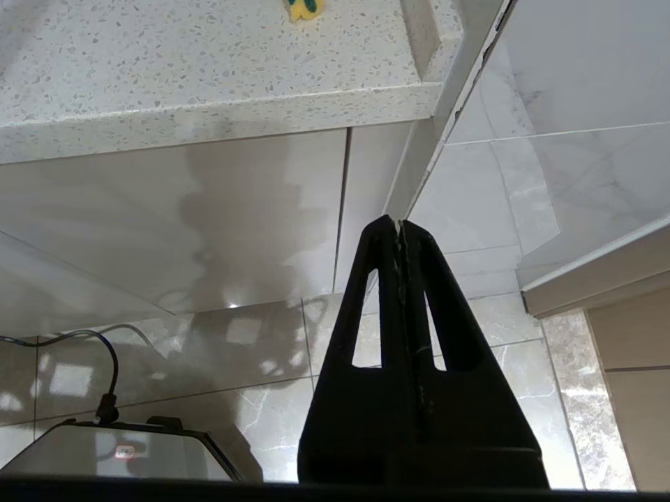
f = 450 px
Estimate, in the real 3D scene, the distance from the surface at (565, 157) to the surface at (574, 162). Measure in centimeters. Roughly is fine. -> about 2 cm
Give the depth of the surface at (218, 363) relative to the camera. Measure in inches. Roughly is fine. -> about 41 in
